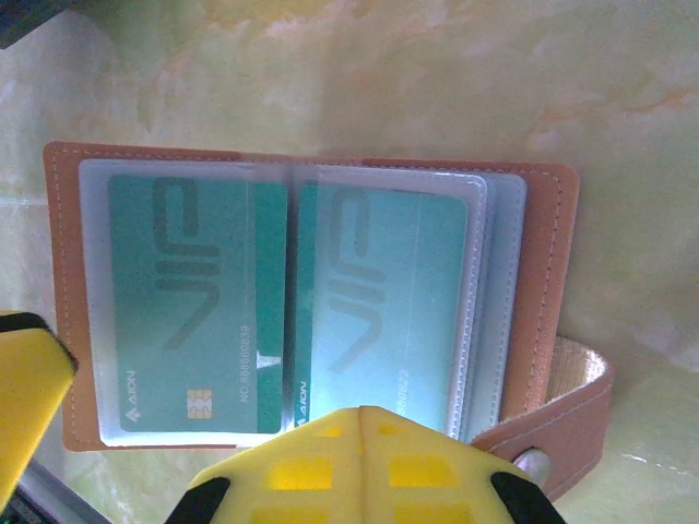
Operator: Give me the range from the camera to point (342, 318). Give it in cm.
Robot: 12.5 cm
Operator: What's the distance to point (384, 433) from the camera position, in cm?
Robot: 7.8 cm
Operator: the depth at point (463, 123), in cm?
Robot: 11.0 cm
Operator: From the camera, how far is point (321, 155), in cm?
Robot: 13.7 cm
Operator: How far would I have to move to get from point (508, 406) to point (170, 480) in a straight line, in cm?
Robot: 18.9 cm
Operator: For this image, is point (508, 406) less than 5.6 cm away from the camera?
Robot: nope
